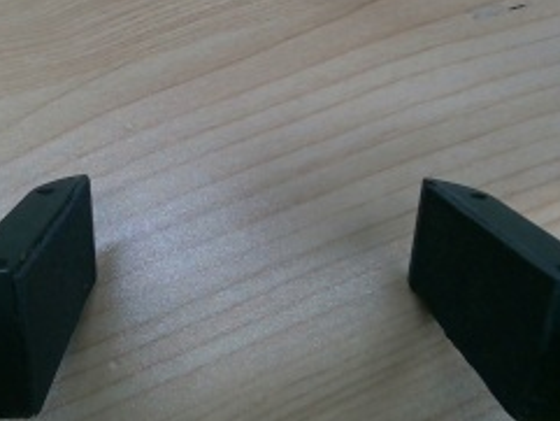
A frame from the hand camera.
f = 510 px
- At what distance from the camera does point (377, 3) appear, in cm?
- approx. 15.0cm
- What's the depth to point (277, 352), in cm?
- approx. 10.3cm
- Find which of point (352, 56) and point (510, 252) lies farther from the camera.
- point (352, 56)
